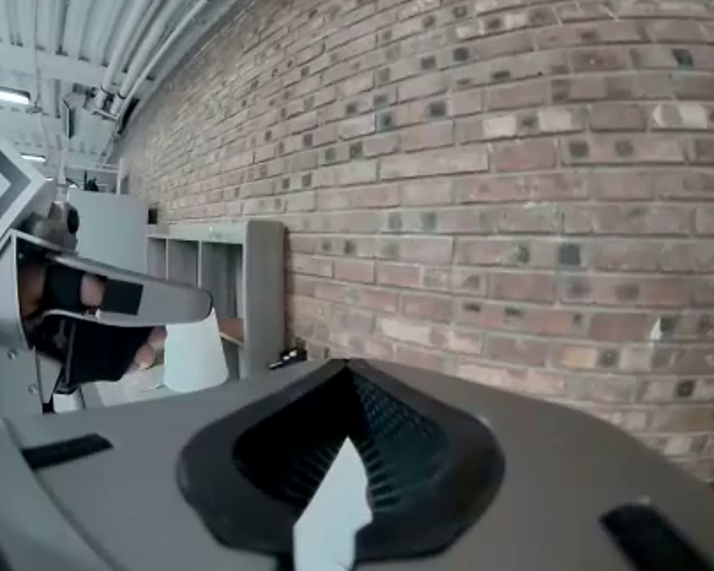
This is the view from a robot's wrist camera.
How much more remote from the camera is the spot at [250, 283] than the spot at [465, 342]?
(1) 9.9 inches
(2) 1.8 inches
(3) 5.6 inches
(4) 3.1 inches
(3)
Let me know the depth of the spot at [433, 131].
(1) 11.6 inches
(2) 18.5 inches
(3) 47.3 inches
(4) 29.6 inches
(2)
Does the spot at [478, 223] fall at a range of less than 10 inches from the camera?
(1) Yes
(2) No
(2)
